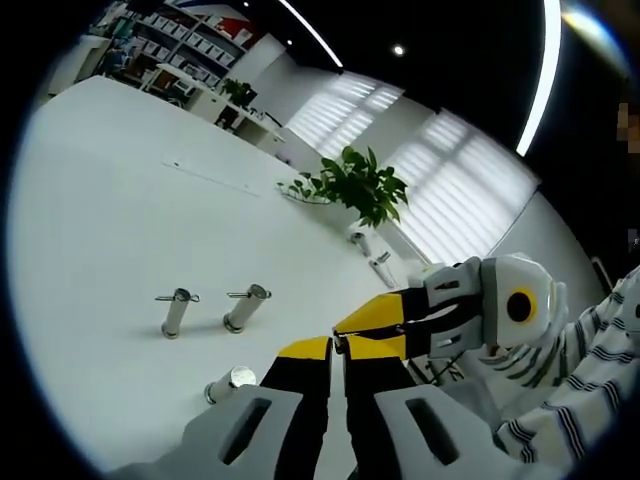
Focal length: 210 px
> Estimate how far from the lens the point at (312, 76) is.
3.80 m
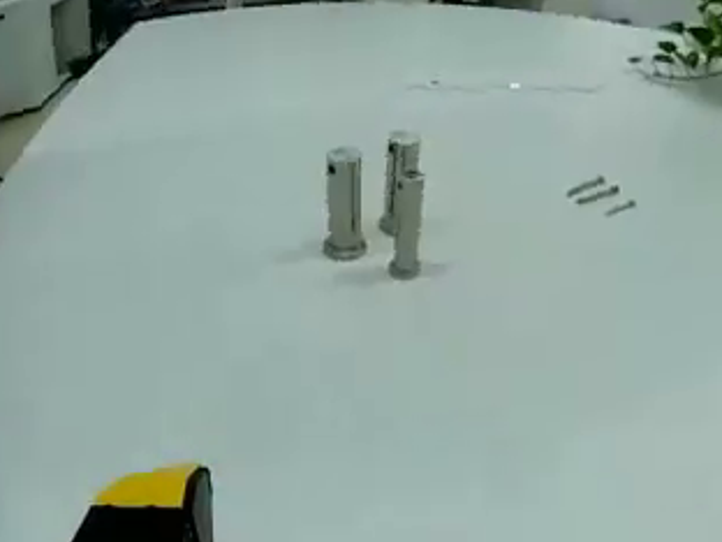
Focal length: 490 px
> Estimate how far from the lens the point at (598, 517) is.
0.18 m
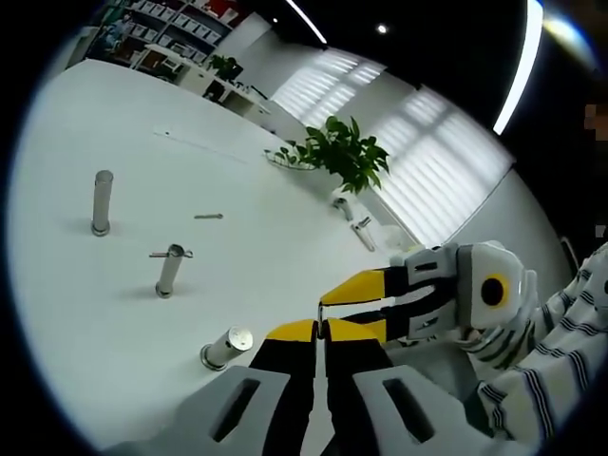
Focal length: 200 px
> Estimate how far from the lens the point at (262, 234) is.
0.35 m
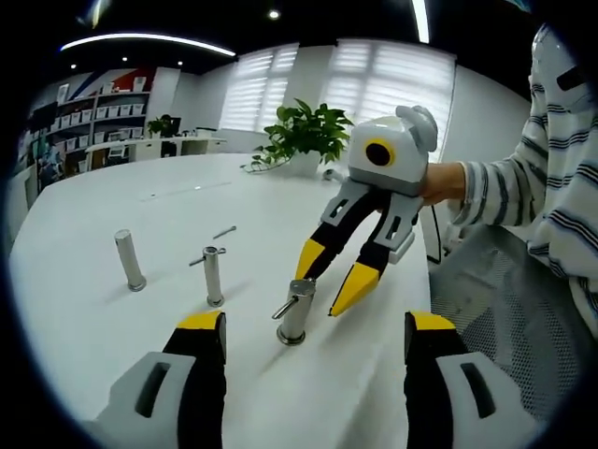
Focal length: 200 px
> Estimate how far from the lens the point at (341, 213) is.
0.19 m
